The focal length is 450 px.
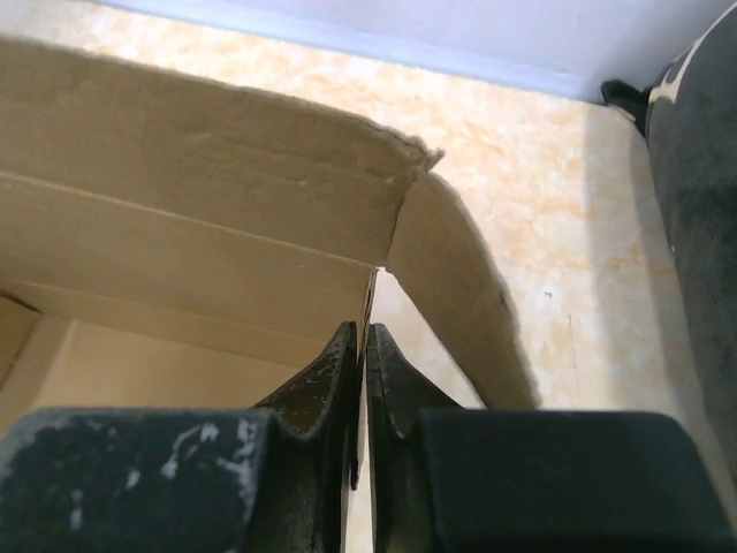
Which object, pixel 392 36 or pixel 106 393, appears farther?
pixel 392 36

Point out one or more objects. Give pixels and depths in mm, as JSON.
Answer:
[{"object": "lid", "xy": [197, 151], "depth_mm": 136}]

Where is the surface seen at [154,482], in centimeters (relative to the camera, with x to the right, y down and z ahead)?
(-1.5, 1.4, 3.1)

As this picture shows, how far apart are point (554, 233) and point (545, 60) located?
195 mm

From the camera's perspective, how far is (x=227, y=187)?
14.9cm

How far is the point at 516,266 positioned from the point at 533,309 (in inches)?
1.54

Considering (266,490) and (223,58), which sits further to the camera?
(223,58)

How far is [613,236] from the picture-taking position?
396 millimetres

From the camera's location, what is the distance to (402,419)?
0.073m

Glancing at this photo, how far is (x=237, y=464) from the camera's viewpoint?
32mm

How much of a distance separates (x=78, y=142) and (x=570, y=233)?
1.218 feet

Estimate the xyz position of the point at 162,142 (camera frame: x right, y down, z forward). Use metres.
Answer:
(-0.062, -0.042, 0.135)

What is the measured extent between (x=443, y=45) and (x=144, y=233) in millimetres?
400

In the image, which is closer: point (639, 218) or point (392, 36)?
point (639, 218)

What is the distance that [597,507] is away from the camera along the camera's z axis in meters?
0.030

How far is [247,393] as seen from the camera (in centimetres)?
32.4

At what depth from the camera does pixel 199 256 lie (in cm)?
19.8

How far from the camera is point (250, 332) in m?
0.281
